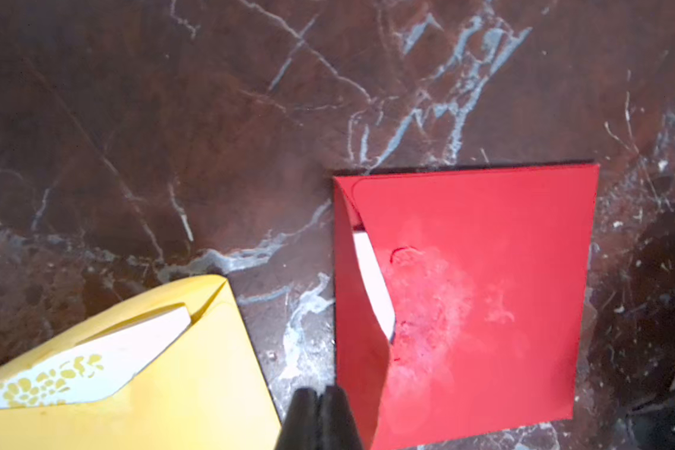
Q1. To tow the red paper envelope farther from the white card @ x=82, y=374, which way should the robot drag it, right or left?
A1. Right.

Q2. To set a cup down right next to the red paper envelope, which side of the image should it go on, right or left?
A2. Right.

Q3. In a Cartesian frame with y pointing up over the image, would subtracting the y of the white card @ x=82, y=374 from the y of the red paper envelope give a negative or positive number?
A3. Positive.

